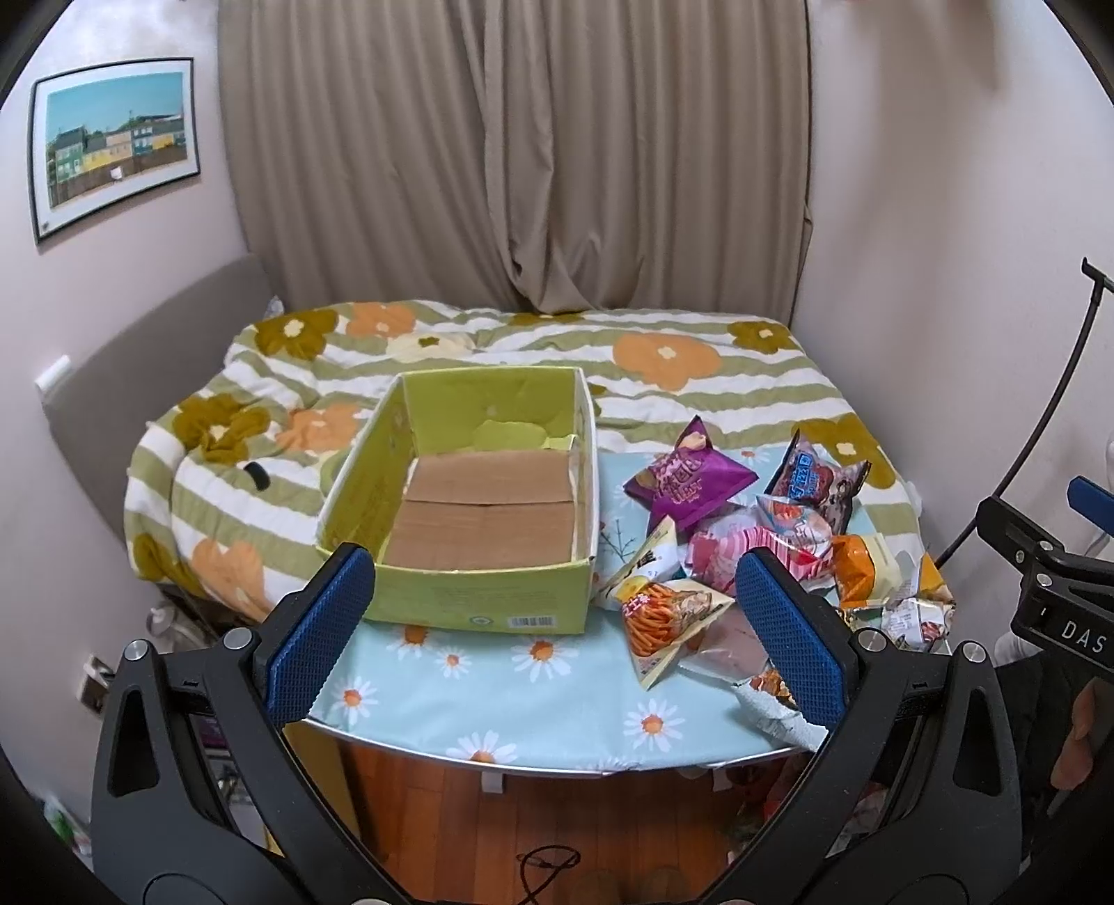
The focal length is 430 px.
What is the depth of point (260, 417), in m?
0.938
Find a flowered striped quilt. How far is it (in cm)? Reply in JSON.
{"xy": [662, 363], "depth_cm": 111.5}
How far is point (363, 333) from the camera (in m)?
1.261
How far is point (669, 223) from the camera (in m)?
1.362
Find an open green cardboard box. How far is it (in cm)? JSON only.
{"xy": [481, 599], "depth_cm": 33.5}
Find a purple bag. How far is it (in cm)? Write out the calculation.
Location: (686, 481)
Edge pixels: (648, 522), (721, 452)
Apparent size = √((721 − 648)² + (522 − 452)²) = 101 px
Physical size ≈ 11.2 cm
Depth = focal length × physical size / apparent size = 430 × 11.2 / 101 = 47.7 cm
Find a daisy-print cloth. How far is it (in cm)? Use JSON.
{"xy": [488, 697], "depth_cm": 33.2}
